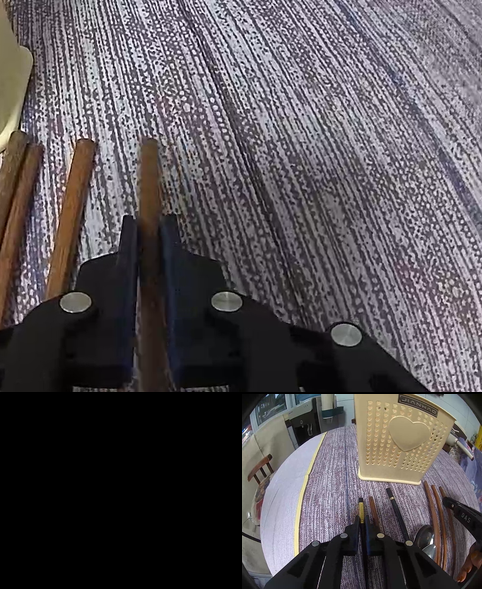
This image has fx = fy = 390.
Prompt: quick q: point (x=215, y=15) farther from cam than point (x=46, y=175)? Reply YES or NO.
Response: YES

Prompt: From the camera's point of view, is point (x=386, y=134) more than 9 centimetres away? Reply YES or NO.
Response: YES

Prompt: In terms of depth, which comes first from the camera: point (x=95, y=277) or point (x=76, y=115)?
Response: point (x=95, y=277)

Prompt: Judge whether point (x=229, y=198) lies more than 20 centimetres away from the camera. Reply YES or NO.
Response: NO

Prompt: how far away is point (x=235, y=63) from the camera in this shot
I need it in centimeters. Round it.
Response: around 16 centimetres

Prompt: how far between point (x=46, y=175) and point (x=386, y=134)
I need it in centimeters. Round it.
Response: around 14 centimetres

